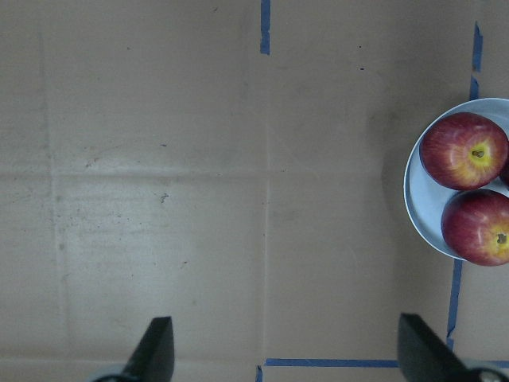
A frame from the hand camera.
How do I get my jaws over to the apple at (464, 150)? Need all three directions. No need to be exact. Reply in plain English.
The fingertips need to go 187 mm right, 74 mm up and 204 mm forward.
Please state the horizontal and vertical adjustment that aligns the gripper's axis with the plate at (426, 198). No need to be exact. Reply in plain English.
Roughly 181 mm right and 20 mm up.
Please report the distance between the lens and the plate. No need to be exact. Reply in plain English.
I'd estimate 421 mm.
